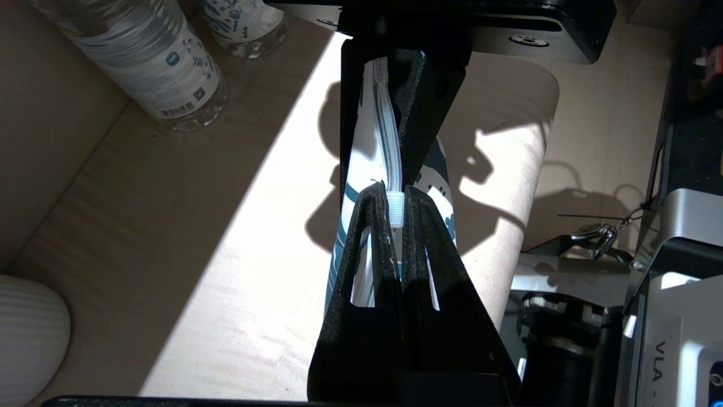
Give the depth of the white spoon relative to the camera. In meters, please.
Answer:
not in this picture
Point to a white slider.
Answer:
(397, 209)
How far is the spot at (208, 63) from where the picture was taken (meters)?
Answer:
0.281
